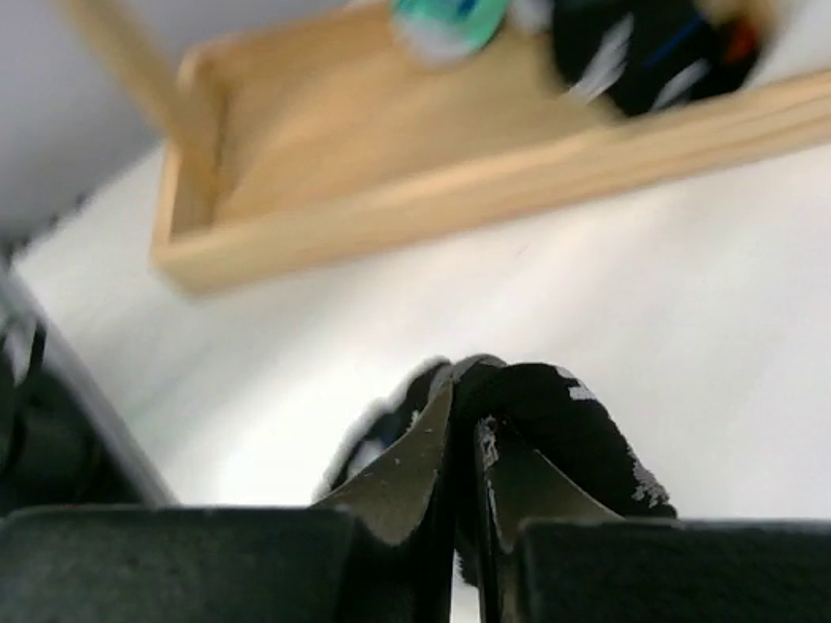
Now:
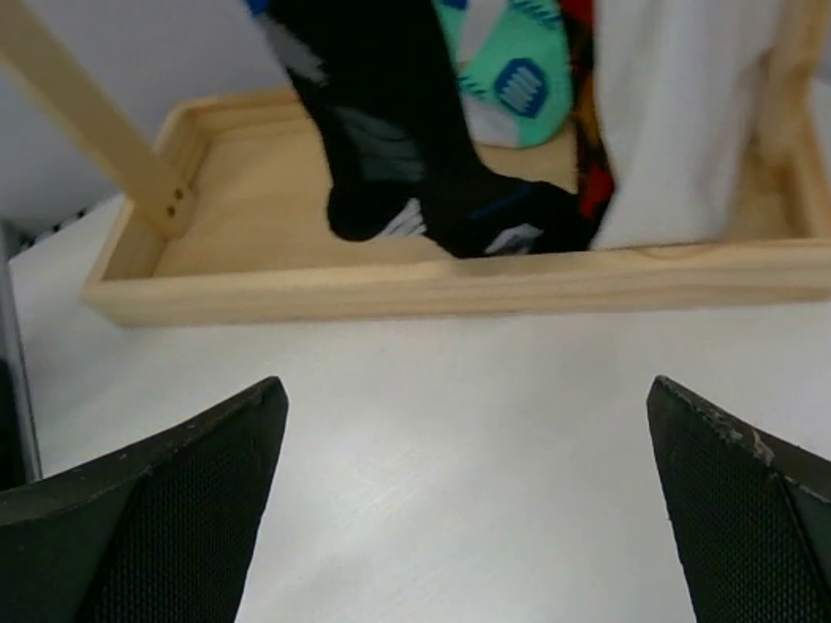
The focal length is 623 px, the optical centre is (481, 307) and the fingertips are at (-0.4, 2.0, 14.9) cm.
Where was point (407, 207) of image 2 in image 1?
[605, 43]
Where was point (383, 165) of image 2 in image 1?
out of view
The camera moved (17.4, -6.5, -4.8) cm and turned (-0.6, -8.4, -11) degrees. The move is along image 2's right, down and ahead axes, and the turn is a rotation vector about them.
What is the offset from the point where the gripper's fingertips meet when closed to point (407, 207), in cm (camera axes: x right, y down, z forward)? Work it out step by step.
Match in image 1: (605, 43)
Lens distortion: small
With the camera's turn undone = (605, 43) rotated by (0.6, 8.4, 11) degrees = (756, 62)
Parallax in x = 756 − 407 = 349 px
Pixels from centre = 756 − 481 = 275 px
Depth = (focal length × move right − pixels from centre × move ahead) ÷ parallax = (623 × 17.4 − 275 × (-4.8)) ÷ 349 = (10840.2 − (-1320)) ÷ 349 = 12160.2 ÷ 349 = 34.8 cm
Right of the camera = (x − centre x) × depth ÷ focal length = (407 − 481) × 34.8 ÷ 623 = -4.1 cm
Down from the camera = (y − centre y) × depth ÷ focal length = (207 − 307) × 34.8 ÷ 623 = -5.6 cm
From the fingertips = (right, down, depth) − fingertips = (-4.1, -5.6, 34.8) − (-0.4, 2.0, 14.9) = (-3.7, -7.6, 19.9) cm
If I closed now, would that point be between the fingertips? no
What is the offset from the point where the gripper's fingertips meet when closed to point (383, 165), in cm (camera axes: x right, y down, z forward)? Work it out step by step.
Match in image 1: out of view, so can't triangulate
Depth ≈ 31.1 cm
Right of the camera = (x − centre x) × depth ÷ focal length = (383 − 481) × 31.1 ÷ 623 = -4.9 cm
Down from the camera = (y − centre y) × depth ÷ focal length = (165 − 307) × 31.1 ÷ 623 = -7.1 cm
From the fingertips = (right, down, depth) − fingertips = (-4.9, -7.1, 31.1) − (-0.4, 2.0, 14.9) = (-4.5, -9.1, 16.2) cm
If I closed now, would that point be between the fingertips? no
